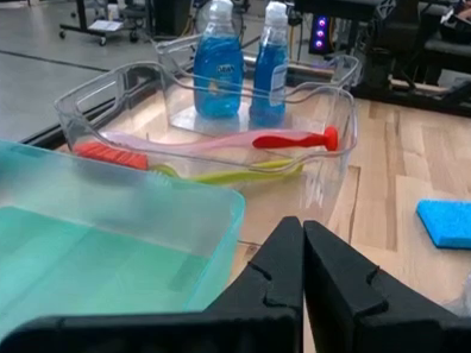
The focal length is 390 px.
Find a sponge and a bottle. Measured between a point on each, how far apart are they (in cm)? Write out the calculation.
Sponge: pixel (464, 224), depth ≈ 38.8 cm
Bottle: pixel (218, 60), depth ≈ 54.6 cm
Difference across the image ≈ 34.3 cm
Depth difference = 54.6 - 38.8 = 15.8 cm
Distance = √(difference across the image² + depth difference²) = √(34.3² + 15.8²) = 37.8 cm
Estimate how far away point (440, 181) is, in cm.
49.3
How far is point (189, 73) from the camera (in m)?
0.602
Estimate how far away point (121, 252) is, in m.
0.328
